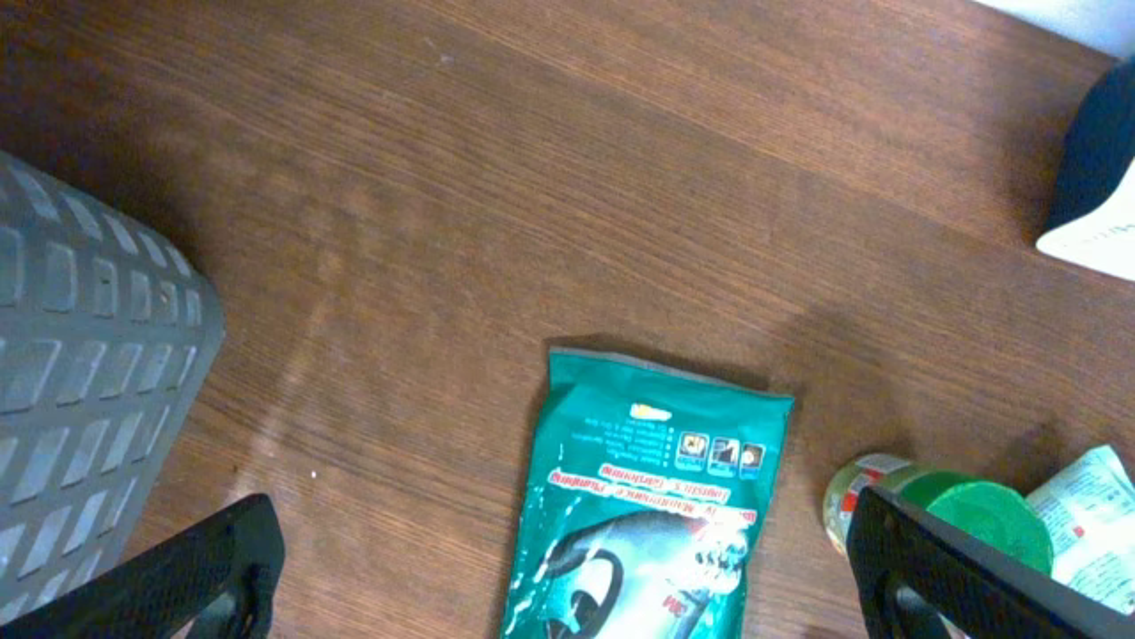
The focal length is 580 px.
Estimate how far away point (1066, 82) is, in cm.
37.2
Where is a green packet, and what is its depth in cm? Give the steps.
Position in the image: (660, 441)
Edges: (527, 490), (757, 535)
Span in the image = sqrt((757 - 527)**2 + (535 - 490)**2) = 234 px
Actual span ~ 12.9 cm
Distance = focal length * actual span / span in the image = 580 * 12.9 / 234 = 32.0 cm
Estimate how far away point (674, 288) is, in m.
0.348
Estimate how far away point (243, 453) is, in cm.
32.6
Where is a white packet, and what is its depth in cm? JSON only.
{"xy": [1086, 499], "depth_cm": 31.7}
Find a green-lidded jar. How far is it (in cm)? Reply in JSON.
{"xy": [970, 503], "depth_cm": 25.9}
